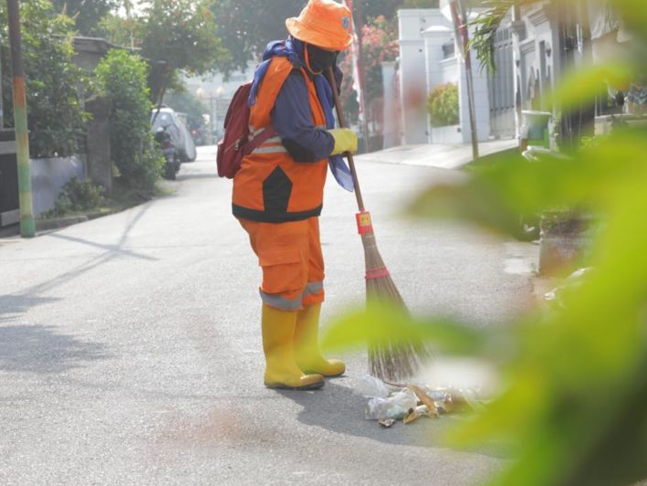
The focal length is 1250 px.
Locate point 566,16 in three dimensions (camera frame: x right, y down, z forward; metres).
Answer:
(0.09, -0.08, 0.47)

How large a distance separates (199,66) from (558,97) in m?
28.8

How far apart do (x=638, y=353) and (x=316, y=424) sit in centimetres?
435

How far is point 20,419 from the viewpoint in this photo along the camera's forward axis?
4.75 meters

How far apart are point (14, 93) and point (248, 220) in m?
9.48

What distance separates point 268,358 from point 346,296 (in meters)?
4.82

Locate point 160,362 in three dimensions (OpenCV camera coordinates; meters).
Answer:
(-0.77, 0.56, 5.90)

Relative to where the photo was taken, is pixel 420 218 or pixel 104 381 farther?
pixel 104 381

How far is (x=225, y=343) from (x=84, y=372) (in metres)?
0.91

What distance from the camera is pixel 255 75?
16.4ft

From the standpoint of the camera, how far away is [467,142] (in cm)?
104

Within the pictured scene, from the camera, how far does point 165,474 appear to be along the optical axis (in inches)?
155

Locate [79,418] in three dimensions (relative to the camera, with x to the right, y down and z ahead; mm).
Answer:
(-927, 668, 4751)

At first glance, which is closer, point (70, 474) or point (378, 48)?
point (70, 474)

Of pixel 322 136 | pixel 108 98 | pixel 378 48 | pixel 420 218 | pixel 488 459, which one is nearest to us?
pixel 420 218

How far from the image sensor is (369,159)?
31.4m

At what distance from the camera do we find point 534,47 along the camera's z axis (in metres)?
18.0

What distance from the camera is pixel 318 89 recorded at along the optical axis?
5.16 m

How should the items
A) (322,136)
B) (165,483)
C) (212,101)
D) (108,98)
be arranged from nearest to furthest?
1. (165,483)
2. (322,136)
3. (108,98)
4. (212,101)

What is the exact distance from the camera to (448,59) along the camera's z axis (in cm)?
2900

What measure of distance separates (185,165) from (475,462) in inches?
1391

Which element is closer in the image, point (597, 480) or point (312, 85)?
point (597, 480)

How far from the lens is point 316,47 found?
5.00 meters
